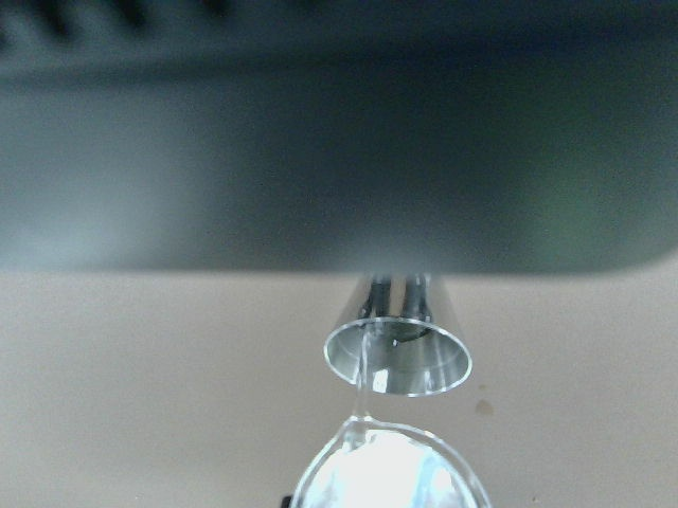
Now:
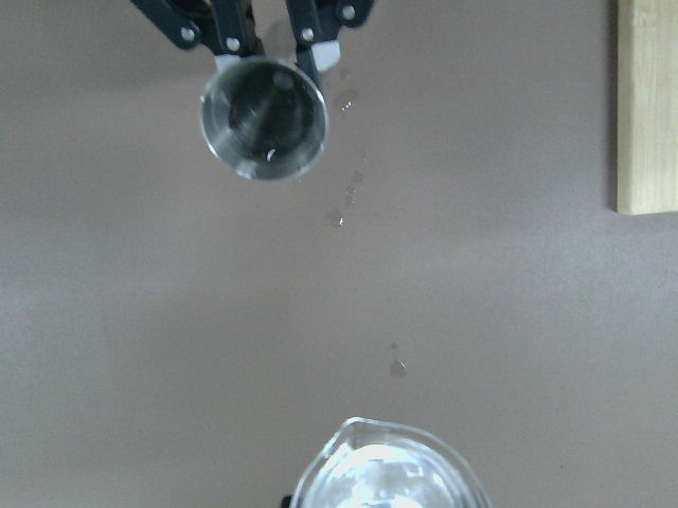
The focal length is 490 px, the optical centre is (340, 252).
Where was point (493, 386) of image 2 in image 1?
[581, 434]
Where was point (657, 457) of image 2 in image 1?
out of view
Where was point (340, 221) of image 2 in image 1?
hidden
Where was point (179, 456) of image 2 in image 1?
[253, 462]
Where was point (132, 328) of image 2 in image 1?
[206, 350]
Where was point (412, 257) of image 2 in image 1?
[506, 303]
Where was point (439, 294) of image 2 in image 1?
[533, 342]
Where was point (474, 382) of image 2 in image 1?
[560, 428]
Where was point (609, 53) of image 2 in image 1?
out of view
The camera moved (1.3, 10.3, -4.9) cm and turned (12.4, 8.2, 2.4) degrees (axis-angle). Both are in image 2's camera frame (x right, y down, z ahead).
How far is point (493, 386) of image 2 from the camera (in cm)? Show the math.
Same point in image 1: (581, 434)
Lens distortion: small
Corrected for the turn = (581, 434) rotated by (-12.4, -8.2, -2.4) degrees = (529, 541)
Shift in y = 541 - 386 = 155 px
Pixels from centre = 541 - 252 = 289 px
Depth = (focal length * move down - pixels from centre * move ahead) / shift = (490 * 10.3 - 289 * (-4.9)) / 155 = (5047 - (-1416.1)) / 155 = 6463.1 / 155 = 41.7 cm
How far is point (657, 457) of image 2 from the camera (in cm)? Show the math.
Same point in image 1: out of view, so can't triangulate
Depth: about 43.5 cm
